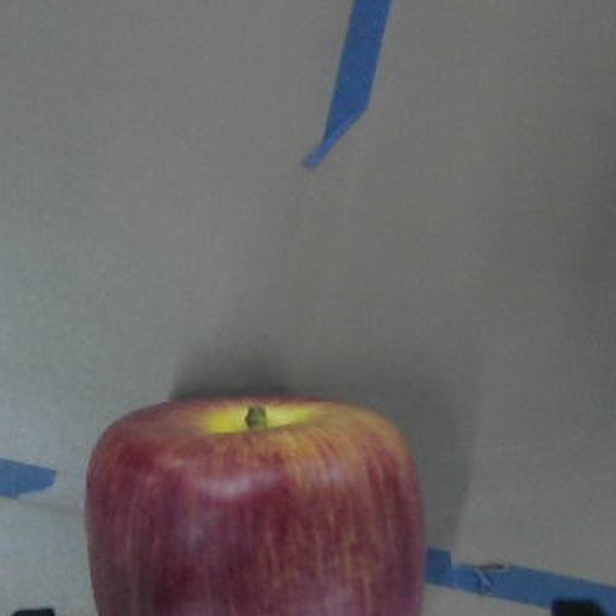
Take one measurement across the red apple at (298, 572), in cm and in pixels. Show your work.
True size ≈ 6.8 cm
Edges: (91, 572), (423, 572)
Size in the image = 423 − 91 = 332 px
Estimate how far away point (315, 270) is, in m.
0.217
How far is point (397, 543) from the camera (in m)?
0.158
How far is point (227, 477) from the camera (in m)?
0.149
